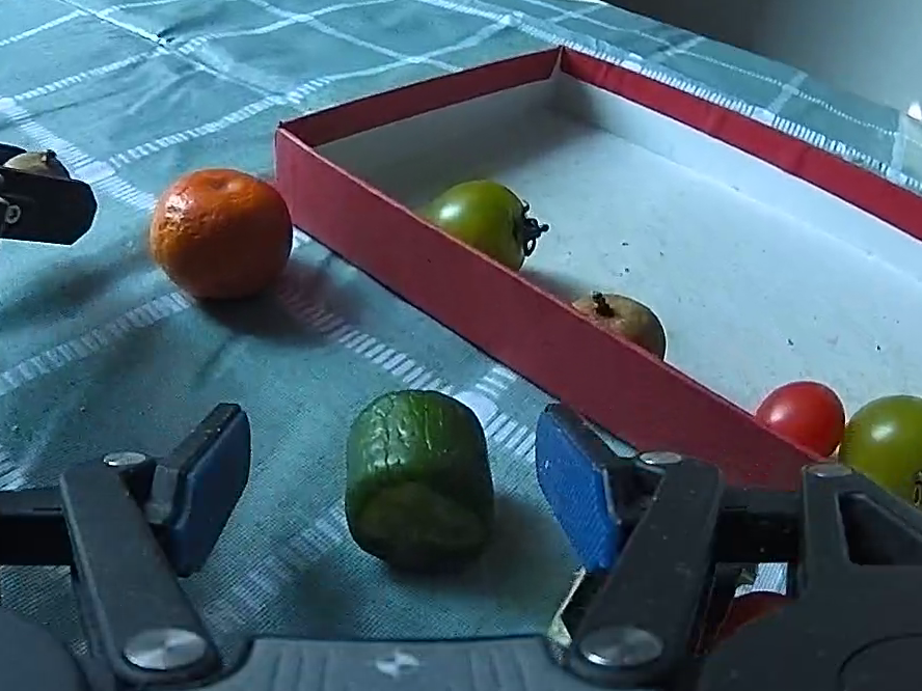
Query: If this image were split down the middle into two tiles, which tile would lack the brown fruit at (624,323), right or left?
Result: Left.
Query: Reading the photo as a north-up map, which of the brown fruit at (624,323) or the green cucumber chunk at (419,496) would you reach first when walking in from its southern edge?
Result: The green cucumber chunk.
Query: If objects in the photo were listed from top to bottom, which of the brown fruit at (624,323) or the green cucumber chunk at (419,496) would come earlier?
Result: The brown fruit.
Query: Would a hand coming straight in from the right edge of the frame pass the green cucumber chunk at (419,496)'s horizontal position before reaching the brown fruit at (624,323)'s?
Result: No.
